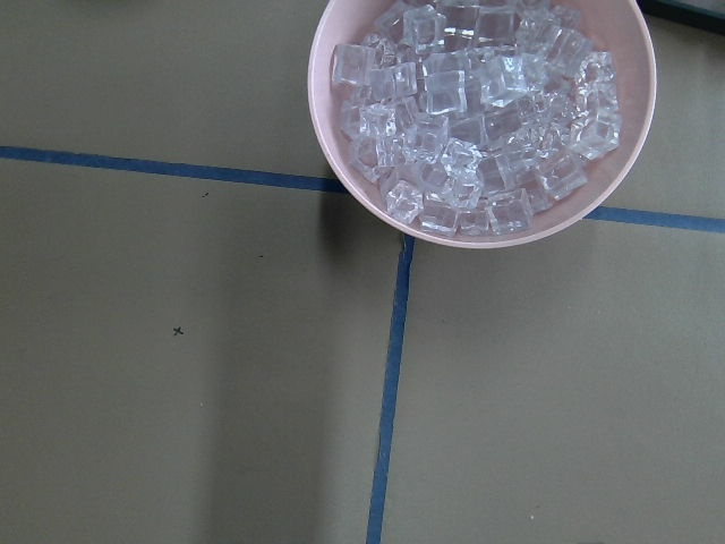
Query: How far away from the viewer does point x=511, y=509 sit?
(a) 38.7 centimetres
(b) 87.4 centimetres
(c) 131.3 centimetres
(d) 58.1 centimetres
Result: a
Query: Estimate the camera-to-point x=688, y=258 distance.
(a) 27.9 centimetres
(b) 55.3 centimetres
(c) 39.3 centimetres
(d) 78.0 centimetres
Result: c
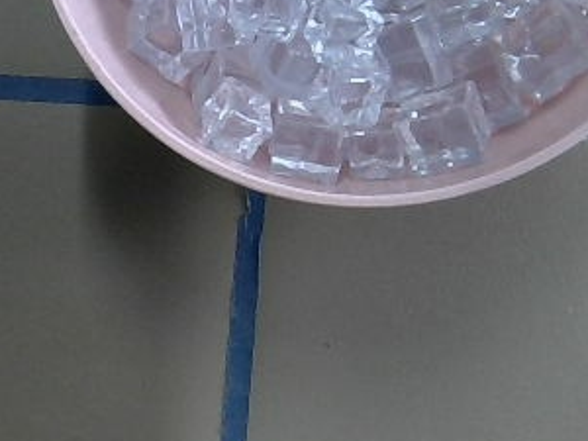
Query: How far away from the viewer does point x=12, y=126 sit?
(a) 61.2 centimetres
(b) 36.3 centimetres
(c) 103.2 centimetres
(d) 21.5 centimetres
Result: b
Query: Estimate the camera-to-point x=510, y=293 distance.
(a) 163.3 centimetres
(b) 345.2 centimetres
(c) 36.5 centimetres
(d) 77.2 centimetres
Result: c
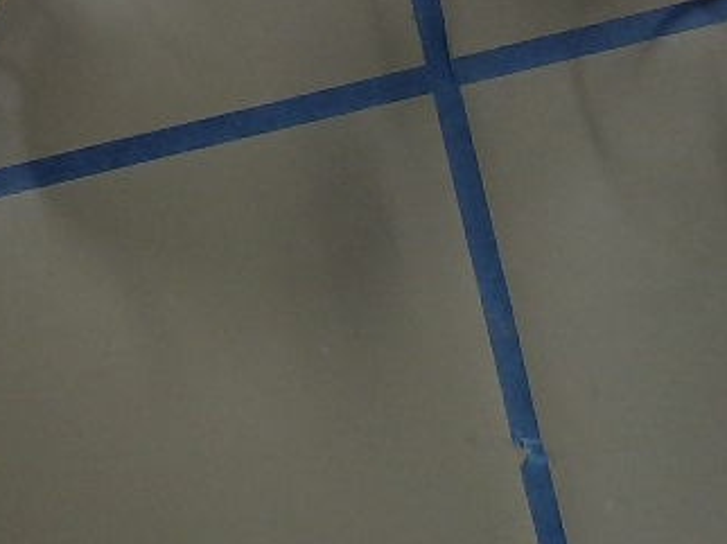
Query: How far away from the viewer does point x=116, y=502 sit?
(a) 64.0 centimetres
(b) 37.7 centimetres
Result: b
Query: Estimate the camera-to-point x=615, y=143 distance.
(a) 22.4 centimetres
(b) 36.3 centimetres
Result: b
